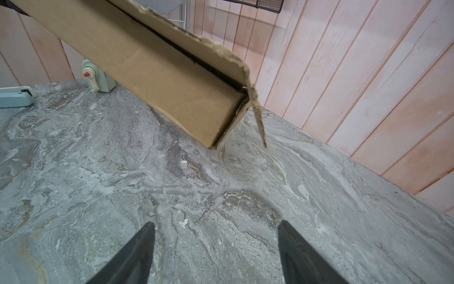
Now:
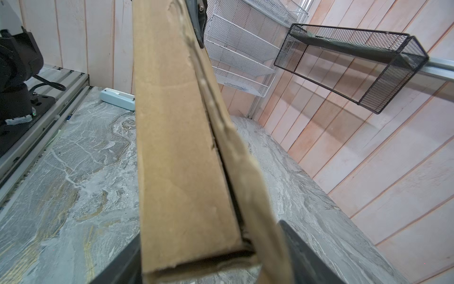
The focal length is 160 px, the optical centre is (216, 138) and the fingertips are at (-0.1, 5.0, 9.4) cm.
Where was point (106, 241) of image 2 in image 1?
[47, 239]
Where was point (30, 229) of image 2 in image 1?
out of view
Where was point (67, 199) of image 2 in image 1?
out of view
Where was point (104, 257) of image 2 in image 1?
[51, 251]
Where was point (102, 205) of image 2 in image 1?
[27, 213]
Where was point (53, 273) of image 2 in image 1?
out of view
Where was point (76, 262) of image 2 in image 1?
[19, 270]
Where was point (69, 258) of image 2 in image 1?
[7, 272]
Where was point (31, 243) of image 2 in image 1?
out of view
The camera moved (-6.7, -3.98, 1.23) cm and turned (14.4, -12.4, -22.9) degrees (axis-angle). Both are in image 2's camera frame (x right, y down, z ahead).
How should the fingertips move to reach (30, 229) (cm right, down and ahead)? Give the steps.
Same point in image 1: out of view, so can't triangulate
Depth by eye ~ 19.8 cm
Right of the camera ~ -23.1 cm
Down from the camera ~ 10.7 cm
From the fingertips = (right, down, depth) - fingertips = (-23.1, 10.7, 19.8) - (-0.1, 5.0, 9.4) = (-23.0, 5.7, 10.4) cm
Between the fingers? no
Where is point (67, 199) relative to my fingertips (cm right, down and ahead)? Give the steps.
Same point in image 1: out of view, so can't triangulate
Depth by eye ~ 23.9 cm
Right of the camera ~ -22.2 cm
Down from the camera ~ 8.5 cm
From the fingertips = (right, down, depth) - fingertips = (-22.2, 8.5, 23.9) - (-0.1, 5.0, 9.4) = (-22.1, 3.5, 14.5) cm
Between the fingers? no
